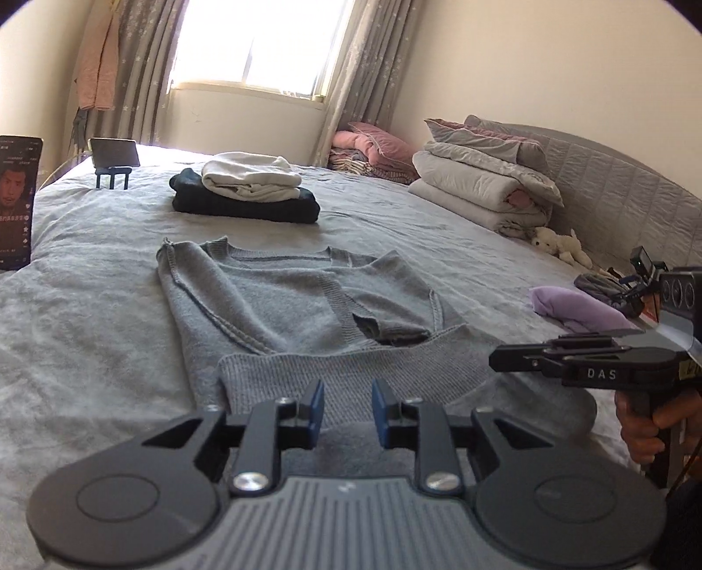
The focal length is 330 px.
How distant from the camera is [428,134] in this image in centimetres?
234.5

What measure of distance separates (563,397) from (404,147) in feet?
7.602

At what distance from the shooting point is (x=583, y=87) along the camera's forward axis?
120.1cm

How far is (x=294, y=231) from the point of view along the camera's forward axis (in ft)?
1.733

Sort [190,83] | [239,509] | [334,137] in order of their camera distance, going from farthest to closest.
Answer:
1. [334,137]
2. [190,83]
3. [239,509]

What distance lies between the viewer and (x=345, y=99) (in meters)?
2.284

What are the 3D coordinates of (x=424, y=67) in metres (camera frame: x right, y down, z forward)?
(0.690, -2.123, 2.258)

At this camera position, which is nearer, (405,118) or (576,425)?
(576,425)

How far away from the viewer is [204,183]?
18.91 inches

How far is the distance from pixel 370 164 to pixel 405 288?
200.5 cm

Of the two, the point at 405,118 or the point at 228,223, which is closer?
the point at 228,223

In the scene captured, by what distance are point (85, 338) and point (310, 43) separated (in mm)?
3035

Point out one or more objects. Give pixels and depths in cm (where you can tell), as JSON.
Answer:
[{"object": "plush toy", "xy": [557, 244], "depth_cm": 116.0}, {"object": "stand", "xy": [112, 172], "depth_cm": 54.1}, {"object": "phone", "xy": [16, 202]}, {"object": "purple cloth", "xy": [578, 309], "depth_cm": 46.5}, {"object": "grey knit sweater", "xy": [281, 302], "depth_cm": 30.2}, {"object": "grey bed", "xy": [88, 333], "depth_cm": 19.2}]

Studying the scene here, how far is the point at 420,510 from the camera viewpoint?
2.00 inches

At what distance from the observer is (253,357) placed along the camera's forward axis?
0.202m

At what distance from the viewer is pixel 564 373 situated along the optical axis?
174 mm

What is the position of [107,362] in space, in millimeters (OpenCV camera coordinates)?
(-162, 37, 178)

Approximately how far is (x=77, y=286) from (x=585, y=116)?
7.227 feet
